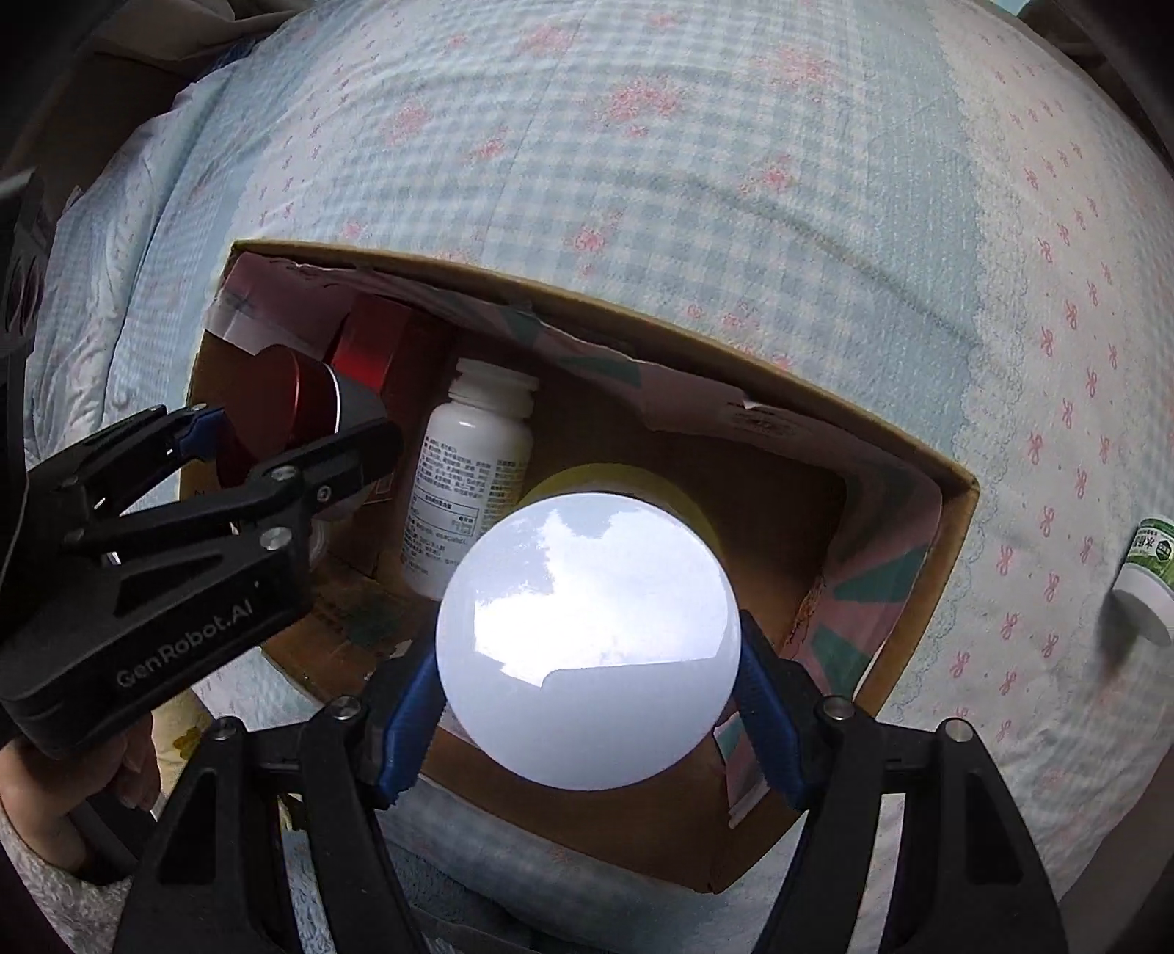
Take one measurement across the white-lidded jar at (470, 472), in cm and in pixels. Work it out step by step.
Physical span: about 10.3 cm
Edges: (441, 598), (495, 365)
Apparent span = sqrt((495 - 441)^2 + (598 - 365)^2) = 239 px
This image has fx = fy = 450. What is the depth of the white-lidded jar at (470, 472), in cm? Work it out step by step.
Distance from the camera = focal length * physical span / apparent span = 450 * 10.3 / 239 = 19.4 cm
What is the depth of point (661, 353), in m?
0.110
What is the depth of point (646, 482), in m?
0.167
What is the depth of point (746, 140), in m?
0.167
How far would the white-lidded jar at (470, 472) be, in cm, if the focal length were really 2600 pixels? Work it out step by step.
Distance from the camera = focal length * physical span / apparent span = 2600 * 10.3 / 239 = 112.1 cm
